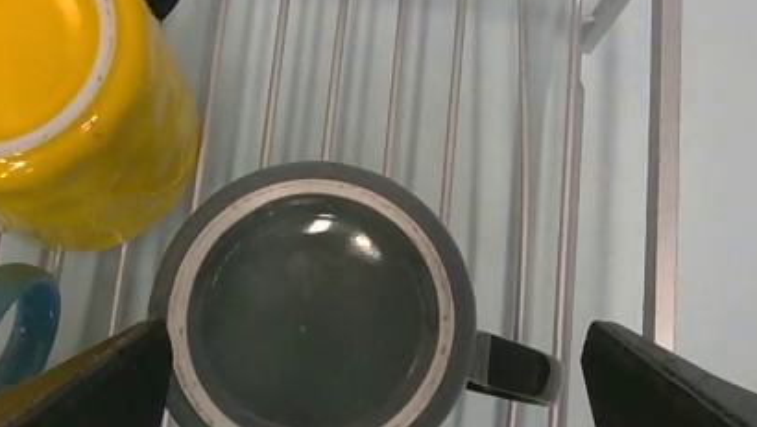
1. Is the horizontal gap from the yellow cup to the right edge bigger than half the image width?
yes
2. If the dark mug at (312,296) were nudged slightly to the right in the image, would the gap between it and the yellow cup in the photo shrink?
no
